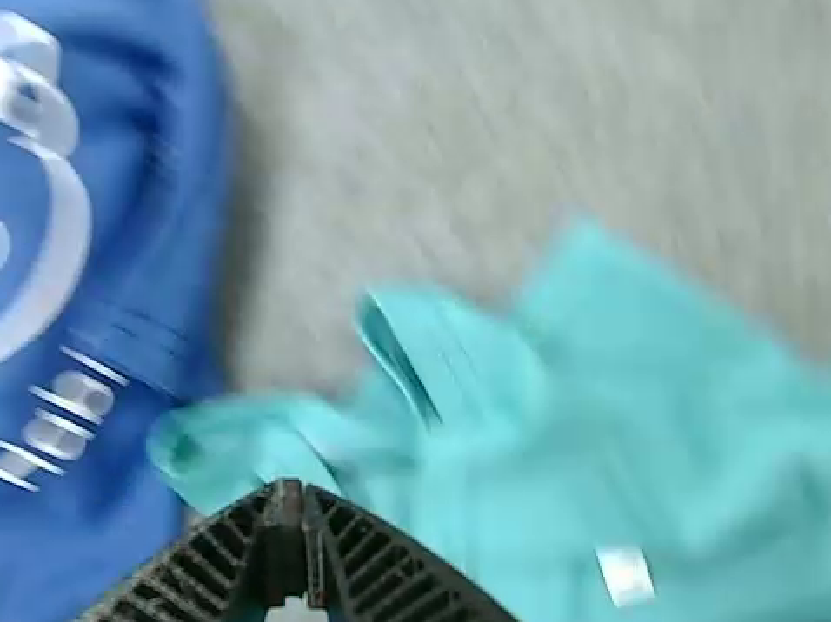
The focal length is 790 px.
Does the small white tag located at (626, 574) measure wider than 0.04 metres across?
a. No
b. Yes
a. No
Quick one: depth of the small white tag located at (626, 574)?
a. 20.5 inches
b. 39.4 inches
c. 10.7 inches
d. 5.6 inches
c. 10.7 inches
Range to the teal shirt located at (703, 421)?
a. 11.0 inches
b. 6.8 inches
a. 11.0 inches
